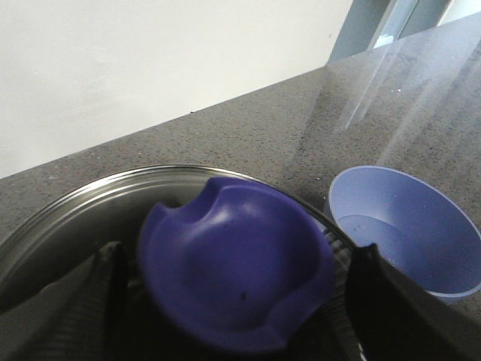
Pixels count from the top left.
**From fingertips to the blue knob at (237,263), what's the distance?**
~0.3cm.

